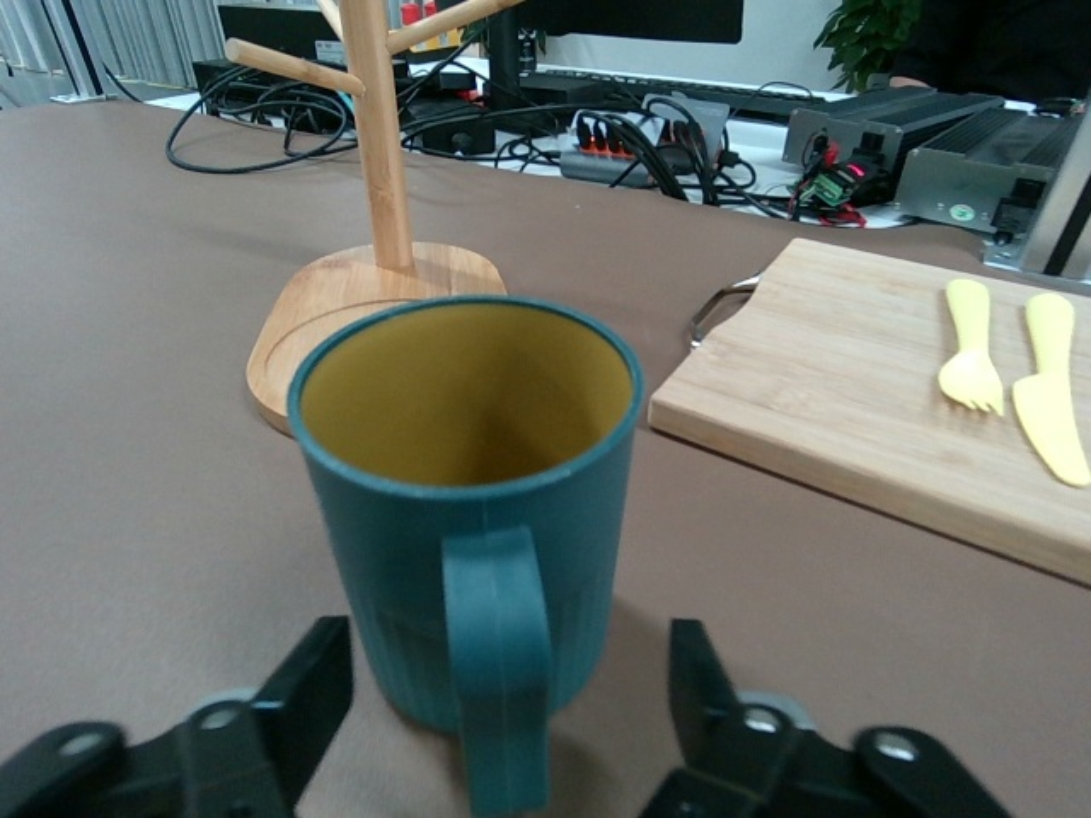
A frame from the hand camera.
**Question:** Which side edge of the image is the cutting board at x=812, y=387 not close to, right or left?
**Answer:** left

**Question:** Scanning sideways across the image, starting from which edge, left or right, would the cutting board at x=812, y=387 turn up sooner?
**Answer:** right

